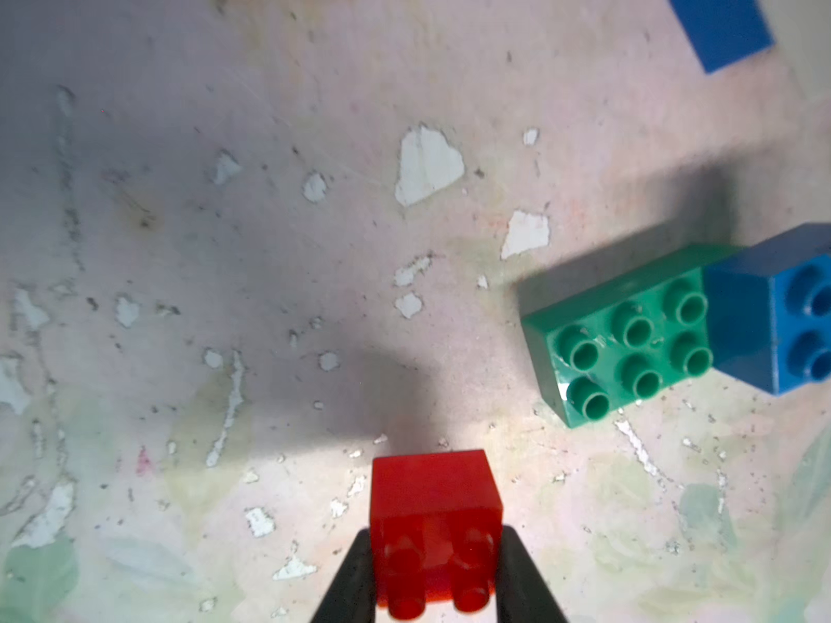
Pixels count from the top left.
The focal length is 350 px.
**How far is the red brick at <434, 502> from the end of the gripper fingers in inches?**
0.6 inches

